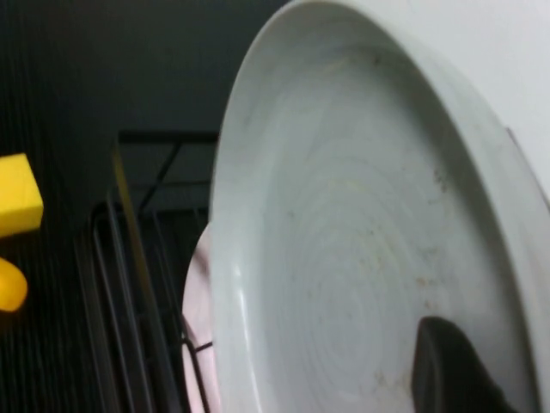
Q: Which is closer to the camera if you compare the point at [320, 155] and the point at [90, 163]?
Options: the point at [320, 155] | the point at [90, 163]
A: the point at [320, 155]
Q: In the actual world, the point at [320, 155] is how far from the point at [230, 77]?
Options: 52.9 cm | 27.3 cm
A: 27.3 cm
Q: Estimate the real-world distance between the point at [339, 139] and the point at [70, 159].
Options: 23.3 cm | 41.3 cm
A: 23.3 cm
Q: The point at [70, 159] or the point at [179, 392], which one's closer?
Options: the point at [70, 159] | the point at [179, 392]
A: the point at [179, 392]
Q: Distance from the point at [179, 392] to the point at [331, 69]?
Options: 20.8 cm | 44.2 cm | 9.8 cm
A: 20.8 cm
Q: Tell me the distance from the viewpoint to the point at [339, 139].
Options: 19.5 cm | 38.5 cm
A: 19.5 cm
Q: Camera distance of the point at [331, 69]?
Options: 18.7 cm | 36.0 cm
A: 18.7 cm
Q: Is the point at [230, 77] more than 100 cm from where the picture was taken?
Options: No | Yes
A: No
